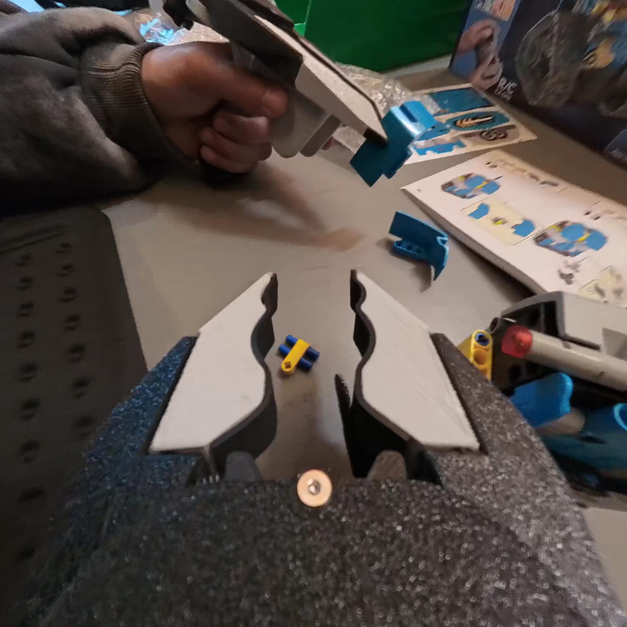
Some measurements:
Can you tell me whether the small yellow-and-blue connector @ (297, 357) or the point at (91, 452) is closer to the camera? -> The point at (91, 452)
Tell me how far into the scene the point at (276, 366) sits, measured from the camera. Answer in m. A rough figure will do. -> 0.18 m
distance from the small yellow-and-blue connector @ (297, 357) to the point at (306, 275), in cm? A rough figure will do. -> 7 cm
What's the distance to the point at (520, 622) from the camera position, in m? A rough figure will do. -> 0.04 m
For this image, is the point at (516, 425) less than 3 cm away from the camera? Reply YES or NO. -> NO
